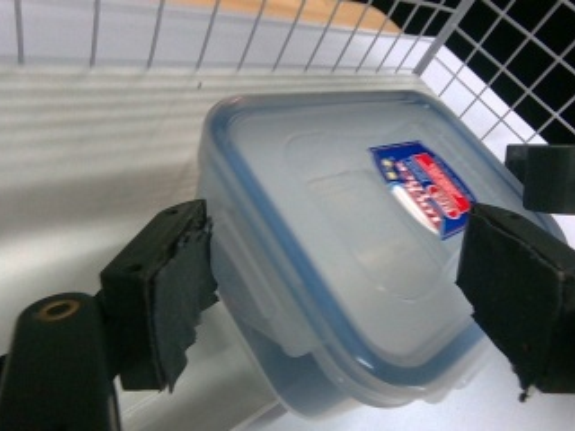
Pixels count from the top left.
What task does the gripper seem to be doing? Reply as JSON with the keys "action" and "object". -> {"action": "grasping", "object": "clear plastic box with a lid"}
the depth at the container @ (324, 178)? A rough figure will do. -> Close to 0.11 metres.
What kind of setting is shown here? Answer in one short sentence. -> It looks like a pale surface with a wire grid along the back.
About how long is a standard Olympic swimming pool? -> A standard Olympic swimming pool is 50 metres long.
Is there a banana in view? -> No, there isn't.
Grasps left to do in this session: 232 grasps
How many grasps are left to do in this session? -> There are 232 grasps left to do.
